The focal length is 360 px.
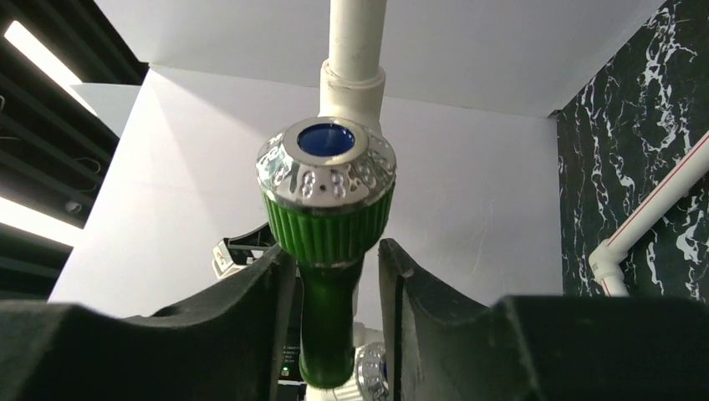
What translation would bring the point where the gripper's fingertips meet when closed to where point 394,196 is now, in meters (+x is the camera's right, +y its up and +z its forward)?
(0.089, 0.033, 0.605)

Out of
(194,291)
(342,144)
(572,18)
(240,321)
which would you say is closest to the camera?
(240,321)

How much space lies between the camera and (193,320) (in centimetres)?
6.5

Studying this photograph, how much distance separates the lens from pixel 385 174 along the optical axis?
93 mm

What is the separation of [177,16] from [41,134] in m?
1.925

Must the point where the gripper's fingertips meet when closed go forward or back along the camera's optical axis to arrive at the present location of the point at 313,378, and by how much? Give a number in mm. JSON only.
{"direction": "back", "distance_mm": 23}

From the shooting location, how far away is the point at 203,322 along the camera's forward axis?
0.205 ft

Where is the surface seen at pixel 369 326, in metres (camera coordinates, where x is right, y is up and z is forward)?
(0.027, -0.224, 0.665)

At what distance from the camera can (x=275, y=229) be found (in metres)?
0.102

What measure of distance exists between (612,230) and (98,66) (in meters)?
2.821

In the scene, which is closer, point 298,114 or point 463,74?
point 463,74

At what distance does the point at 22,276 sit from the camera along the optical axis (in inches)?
80.78

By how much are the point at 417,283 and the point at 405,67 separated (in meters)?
0.713

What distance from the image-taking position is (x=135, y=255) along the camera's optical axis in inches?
28.23

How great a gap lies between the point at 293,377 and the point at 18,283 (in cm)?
251.7

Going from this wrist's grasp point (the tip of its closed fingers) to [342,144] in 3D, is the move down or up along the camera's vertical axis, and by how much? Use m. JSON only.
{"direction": "up", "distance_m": 0.033}

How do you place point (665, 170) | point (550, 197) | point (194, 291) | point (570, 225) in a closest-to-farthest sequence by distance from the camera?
point (665, 170) → point (570, 225) → point (194, 291) → point (550, 197)

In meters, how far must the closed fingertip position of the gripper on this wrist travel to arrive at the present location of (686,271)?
0.459

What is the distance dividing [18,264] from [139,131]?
75.37 inches

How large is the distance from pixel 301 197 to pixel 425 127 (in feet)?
2.503

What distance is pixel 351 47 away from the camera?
0.535 ft

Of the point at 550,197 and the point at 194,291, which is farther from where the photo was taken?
the point at 550,197

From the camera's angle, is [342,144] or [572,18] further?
[572,18]

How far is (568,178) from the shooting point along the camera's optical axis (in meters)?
0.678

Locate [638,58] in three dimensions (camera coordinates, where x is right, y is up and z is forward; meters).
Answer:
(0.423, 0.218, 0.535)

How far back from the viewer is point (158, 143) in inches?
31.55

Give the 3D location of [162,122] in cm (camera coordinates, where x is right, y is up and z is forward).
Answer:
(-43.9, 18.7, 82.0)
